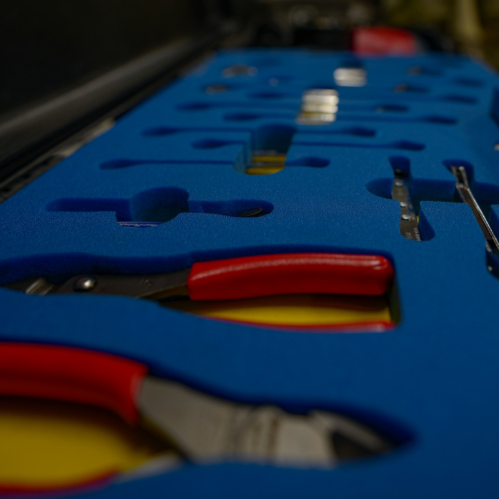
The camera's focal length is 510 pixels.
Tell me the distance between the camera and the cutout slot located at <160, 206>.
32.7 cm.

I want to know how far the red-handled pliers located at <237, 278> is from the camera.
24.2 cm.

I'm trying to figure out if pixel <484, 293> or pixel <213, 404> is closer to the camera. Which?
Pixel <213, 404>.

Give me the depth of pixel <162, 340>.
20.2 cm.

